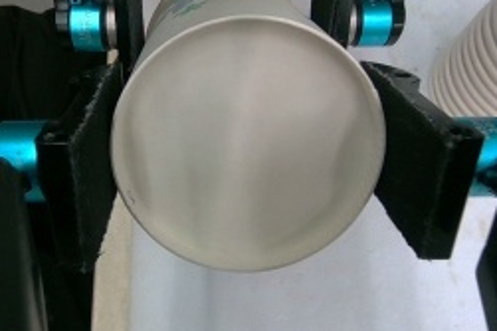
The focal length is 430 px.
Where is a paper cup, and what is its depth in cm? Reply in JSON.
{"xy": [248, 123], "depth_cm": 8.3}
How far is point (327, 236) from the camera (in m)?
0.090
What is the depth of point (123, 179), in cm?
8.8
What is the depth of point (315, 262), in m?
0.190
